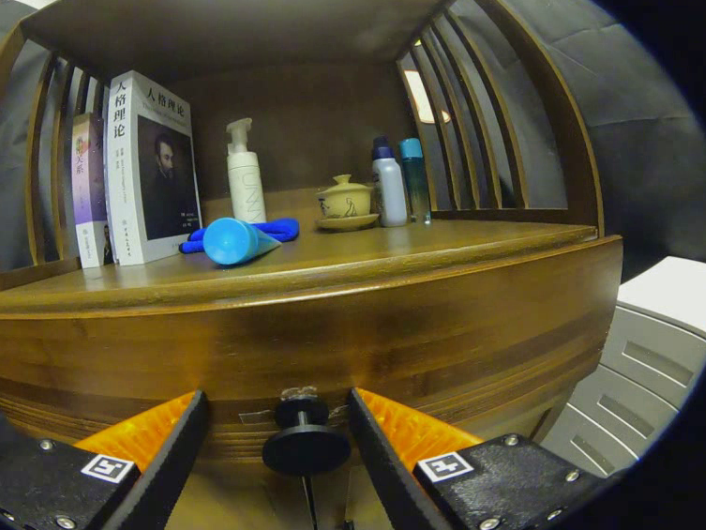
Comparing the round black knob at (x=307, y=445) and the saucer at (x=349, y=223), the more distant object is the saucer.
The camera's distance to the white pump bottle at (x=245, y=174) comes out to 15 inches.
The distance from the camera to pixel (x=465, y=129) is 15 inches.
